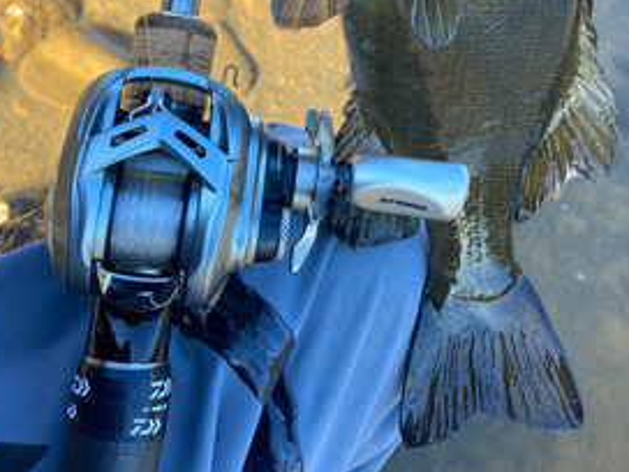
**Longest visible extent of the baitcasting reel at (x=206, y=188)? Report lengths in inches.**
4.2 inches

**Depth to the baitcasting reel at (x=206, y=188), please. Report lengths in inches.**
8.5 inches

